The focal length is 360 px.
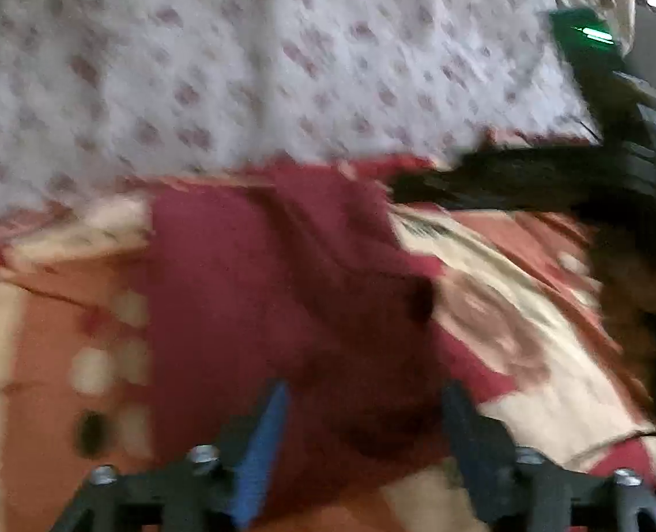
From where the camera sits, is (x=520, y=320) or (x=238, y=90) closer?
(x=520, y=320)

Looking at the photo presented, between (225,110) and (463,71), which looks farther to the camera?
(463,71)

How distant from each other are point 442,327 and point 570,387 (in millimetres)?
132

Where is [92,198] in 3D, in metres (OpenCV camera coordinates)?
(-0.255, -0.078, 0.319)

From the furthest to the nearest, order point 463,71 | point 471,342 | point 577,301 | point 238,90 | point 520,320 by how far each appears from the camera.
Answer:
point 463,71, point 238,90, point 577,301, point 520,320, point 471,342

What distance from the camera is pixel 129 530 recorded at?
5.8 cm

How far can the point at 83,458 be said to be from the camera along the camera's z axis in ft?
0.50

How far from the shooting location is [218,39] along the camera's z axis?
33.5cm

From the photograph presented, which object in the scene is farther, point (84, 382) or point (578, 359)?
point (578, 359)

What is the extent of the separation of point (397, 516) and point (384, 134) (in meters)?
0.43

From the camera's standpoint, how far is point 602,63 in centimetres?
10.7

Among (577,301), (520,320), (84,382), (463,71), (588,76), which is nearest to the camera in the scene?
(588,76)

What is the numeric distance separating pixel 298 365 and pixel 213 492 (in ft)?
0.46

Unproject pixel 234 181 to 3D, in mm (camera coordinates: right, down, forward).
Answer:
(-102, -93, 371)

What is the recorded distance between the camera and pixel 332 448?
18.1cm

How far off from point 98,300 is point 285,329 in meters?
0.17

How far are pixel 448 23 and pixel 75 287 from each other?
2.010 ft

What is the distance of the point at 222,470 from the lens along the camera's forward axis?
2.97 inches

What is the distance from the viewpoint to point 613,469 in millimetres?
187

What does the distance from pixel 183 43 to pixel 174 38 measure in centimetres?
1.3

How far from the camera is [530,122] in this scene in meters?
0.56

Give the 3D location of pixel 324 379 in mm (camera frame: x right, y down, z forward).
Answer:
(-3, 68, 205)

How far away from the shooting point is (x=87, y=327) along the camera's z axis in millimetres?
227
